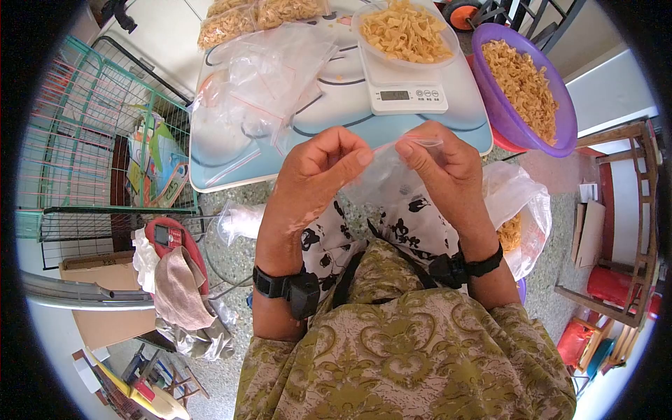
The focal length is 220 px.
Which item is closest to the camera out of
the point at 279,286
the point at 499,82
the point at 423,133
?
the point at 423,133

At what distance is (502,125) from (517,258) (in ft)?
1.177

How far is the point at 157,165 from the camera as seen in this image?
0.830 metres

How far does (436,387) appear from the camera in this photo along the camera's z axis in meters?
0.133

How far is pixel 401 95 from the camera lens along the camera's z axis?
309 mm

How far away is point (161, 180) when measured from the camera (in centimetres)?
84.1

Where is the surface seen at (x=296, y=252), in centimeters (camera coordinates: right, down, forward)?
(-5.7, 5.1, 25.2)

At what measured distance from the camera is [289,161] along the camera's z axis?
204 millimetres

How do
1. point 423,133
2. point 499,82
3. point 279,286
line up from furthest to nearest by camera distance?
point 499,82 → point 279,286 → point 423,133

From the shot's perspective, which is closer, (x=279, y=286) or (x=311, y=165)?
(x=311, y=165)

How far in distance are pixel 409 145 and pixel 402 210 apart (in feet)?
0.750

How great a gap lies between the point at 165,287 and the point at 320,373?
493mm

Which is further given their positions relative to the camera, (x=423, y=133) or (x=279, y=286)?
(x=279, y=286)

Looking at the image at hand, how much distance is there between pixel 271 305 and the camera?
0.253 metres

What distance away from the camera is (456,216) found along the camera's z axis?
0.665ft

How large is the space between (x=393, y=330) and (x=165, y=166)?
3.899 feet

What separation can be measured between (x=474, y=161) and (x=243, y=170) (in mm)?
327

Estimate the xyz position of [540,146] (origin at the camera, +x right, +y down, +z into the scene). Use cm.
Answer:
(39.5, -12.8, 28.5)

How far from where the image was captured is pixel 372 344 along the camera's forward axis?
21.0cm

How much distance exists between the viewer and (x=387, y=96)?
12.20 inches

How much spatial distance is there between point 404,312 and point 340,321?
0.081 meters

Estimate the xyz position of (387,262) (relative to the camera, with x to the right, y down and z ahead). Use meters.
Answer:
(0.077, 0.094, 0.373)
